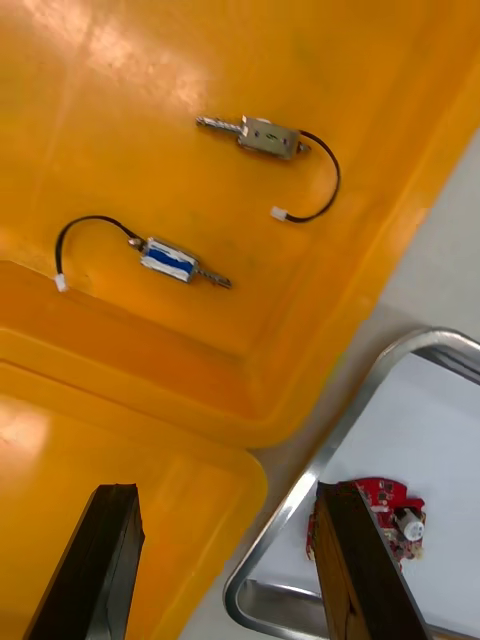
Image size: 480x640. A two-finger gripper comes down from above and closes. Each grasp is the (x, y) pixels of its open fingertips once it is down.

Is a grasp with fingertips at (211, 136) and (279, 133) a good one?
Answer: No

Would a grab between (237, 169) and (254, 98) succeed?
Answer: Yes

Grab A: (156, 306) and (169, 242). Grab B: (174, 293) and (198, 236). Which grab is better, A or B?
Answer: B

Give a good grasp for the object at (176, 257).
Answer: [[168, 293], [196, 234]]

